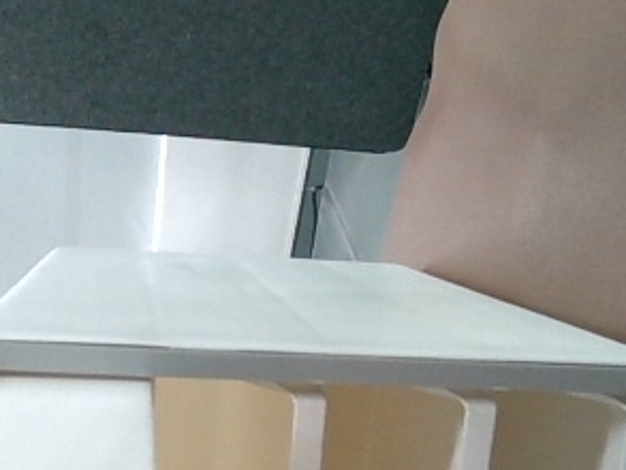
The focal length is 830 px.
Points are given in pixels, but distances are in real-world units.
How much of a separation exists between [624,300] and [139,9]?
2381 mm

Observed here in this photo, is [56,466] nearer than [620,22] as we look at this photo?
Yes

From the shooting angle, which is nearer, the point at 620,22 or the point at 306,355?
the point at 306,355

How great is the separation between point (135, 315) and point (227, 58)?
241.8 cm

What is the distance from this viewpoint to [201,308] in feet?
1.224

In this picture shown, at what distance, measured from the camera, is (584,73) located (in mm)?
474

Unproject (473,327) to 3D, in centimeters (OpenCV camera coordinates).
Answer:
(7.1, 4.3, 38.5)

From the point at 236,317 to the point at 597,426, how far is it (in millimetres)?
155

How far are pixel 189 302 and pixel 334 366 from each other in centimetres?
10.6

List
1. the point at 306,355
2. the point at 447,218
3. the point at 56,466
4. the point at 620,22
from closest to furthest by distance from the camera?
the point at 56,466 → the point at 306,355 → the point at 620,22 → the point at 447,218

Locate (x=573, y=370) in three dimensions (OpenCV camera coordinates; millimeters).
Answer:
(96, 52, 322)

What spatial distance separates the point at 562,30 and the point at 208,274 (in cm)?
24.3

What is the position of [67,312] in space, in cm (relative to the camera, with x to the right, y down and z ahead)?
(-10.2, 3.2, 33.3)

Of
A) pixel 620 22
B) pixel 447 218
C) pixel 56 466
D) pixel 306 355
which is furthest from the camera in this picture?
pixel 447 218

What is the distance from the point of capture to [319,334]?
1.107ft

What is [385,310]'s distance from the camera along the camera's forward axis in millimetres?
412

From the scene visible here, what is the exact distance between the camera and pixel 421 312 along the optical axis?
0.416 m

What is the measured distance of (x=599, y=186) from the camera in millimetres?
444

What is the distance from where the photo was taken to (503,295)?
537mm

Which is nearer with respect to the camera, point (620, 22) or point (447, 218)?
point (620, 22)

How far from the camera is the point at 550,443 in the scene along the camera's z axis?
349 mm

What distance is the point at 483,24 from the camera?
2.013ft

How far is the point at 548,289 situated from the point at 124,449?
31.9cm
